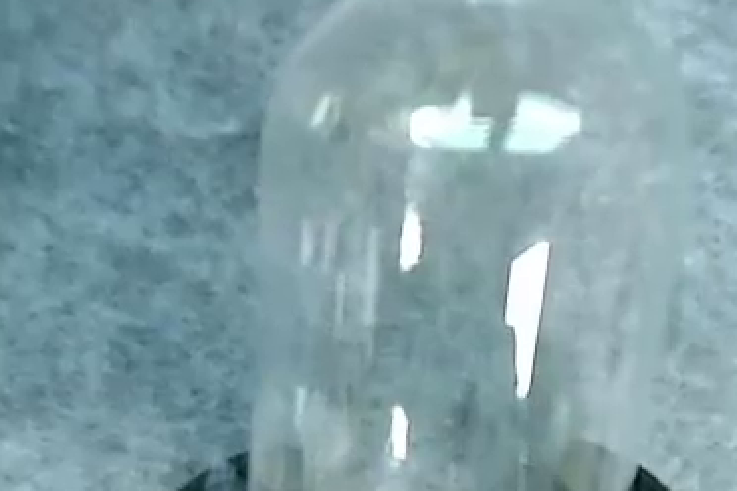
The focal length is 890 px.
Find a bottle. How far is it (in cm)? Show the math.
Location: (472, 173)
Endpoints: (262, 293), (664, 314)
Apparent span = sqrt((664 - 262)^2 + (314 - 293)^2) = 403 px
Physical span: about 5.0 cm
Depth = focal length * physical span / apparent span = 890 * 5.0 / 403 = 11.0 cm
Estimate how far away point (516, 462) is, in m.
0.115
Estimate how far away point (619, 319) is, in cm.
10.8
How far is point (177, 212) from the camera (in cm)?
11.0
